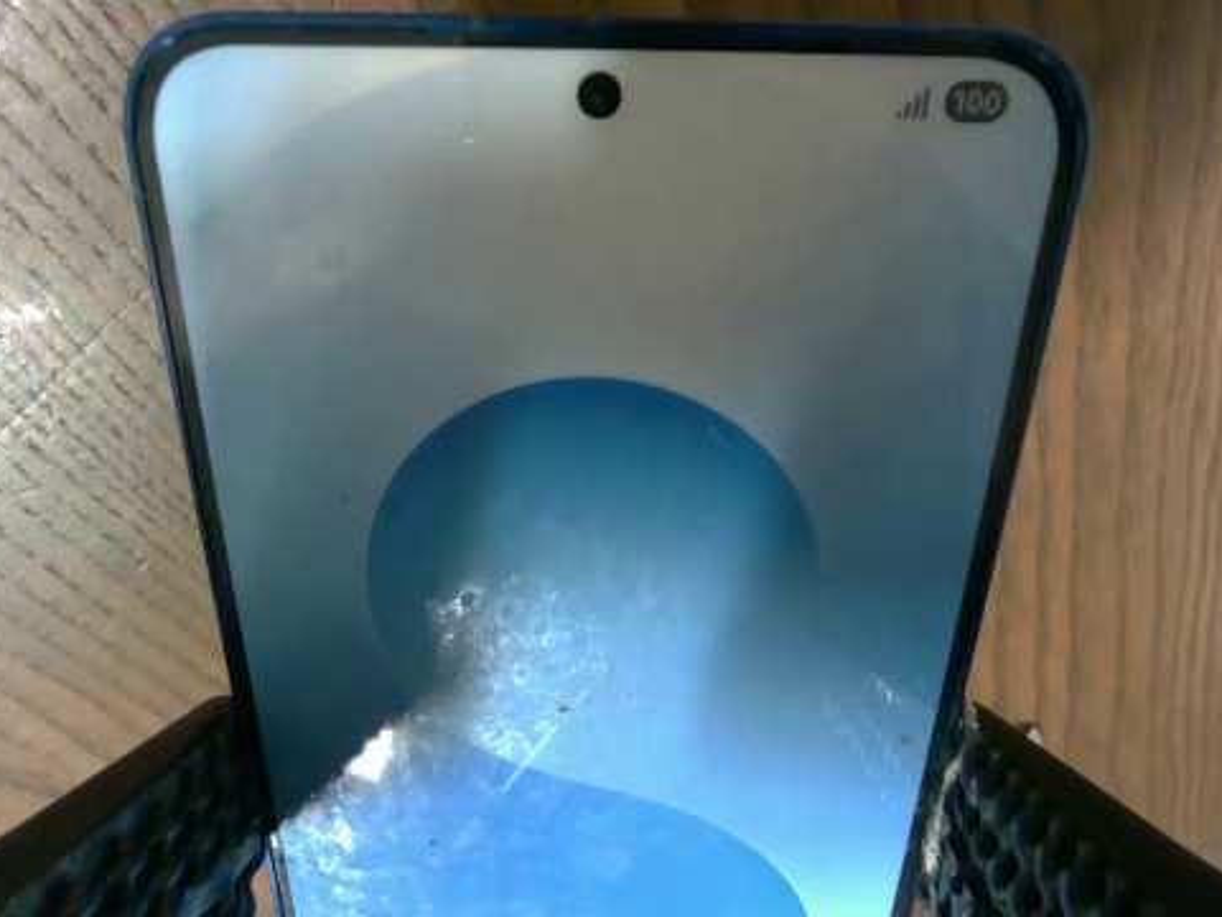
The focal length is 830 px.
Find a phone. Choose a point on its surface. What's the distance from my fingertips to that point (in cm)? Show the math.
Where the fingertips would meet: pixel (594, 752), depth ≈ 9.5 cm
Phone: pixel (609, 276), depth ≈ 6.9 cm
Forward = object depth - fingertip depth = 6.9 - 9.5 = -2.6 cm
Right of the fingertips ≈ 0.2 cm
Down from the fingertips ≈ -4.9 cm
Total distance = sqrt(forward^2 + right^2 + down^2) = sqrt((-2.6)^2 + 0.2^2 + (-4.9)^2) = 5.6 cm
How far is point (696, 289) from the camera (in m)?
0.070
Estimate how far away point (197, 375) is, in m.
0.075
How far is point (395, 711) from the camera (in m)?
0.087
